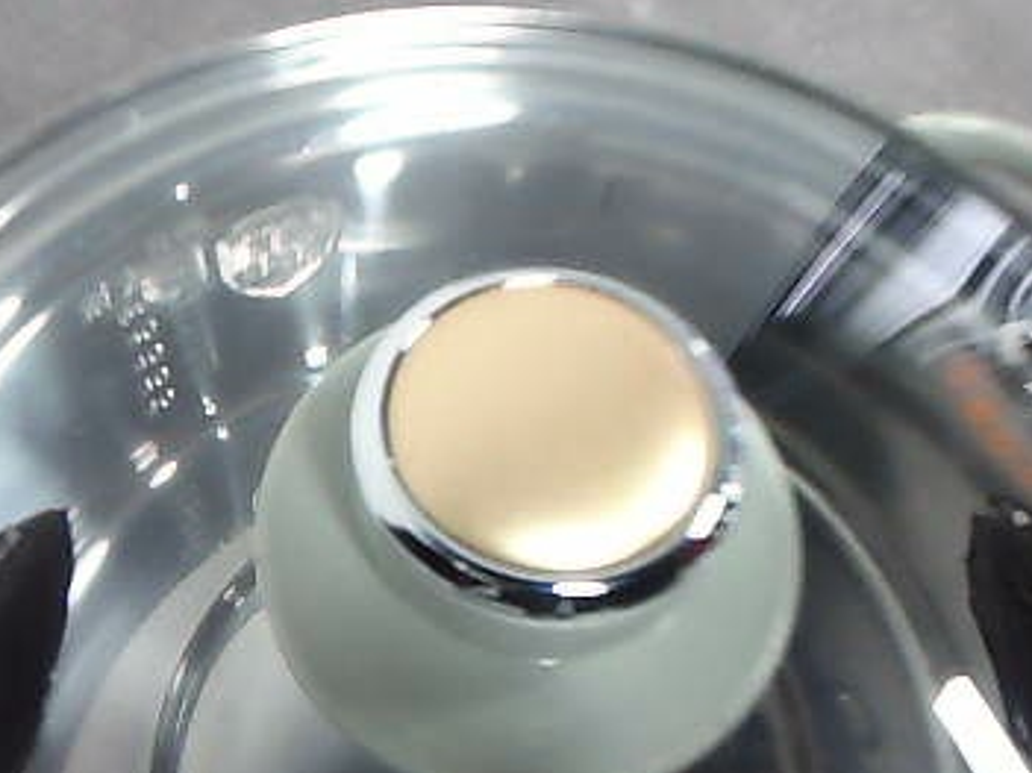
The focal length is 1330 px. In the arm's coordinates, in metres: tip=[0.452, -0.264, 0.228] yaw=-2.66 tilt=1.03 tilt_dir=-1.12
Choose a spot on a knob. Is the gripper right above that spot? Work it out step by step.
Knob: at (542, 556)
Going straight down, the gripper lands at: (516, 648)
Offset right in the image ≈ 0.003 m
Offset up in the image ≈ 0.008 m
Image right, in the arm's axes = (cos(yaw), sin(yaw)) = (cos(-2.66), sin(-2.66)) = (-0.886, -0.463)
Image up, in the arm's axes = (-sin(yaw), cos(yaw)) = (0.463, -0.886)
Move = offset right × image right + offset up × image up = 0.003 × (-0.886, -0.463) + 0.008 × (0.463, -0.886) = (0.001, -0.008) m
Goal = tip + move = (0.452, -0.264) + (0.001, -0.008) = (0.453, -0.272) m
Distance to move = √(0.001² + (-0.008)²) = 0.008 m
Lined up (within 0.02 m)? 0.008 < 0.02, so yes
